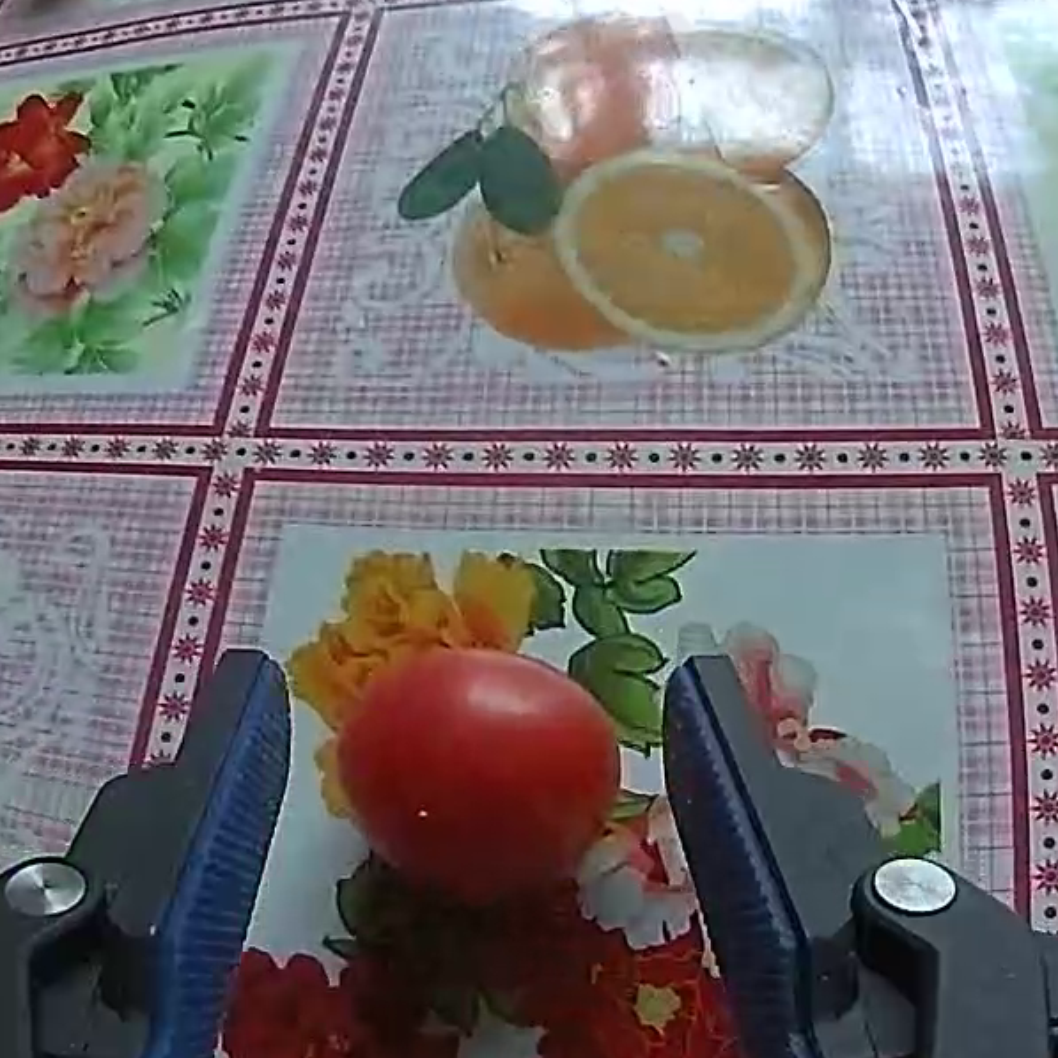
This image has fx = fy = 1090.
Prompt: In a horizontally mirrored copy of this shot, the orange @ (690, 256) sits on which side of the red tomato @ (474, 759), right or left?
[A] left
[B] right
Response: [A]

Prompt: If the red tomato @ (474, 759) tows the orange @ (690, 256) behind it, which way is the pair heading in the image, left or right?
[A] left
[B] right
Response: [A]

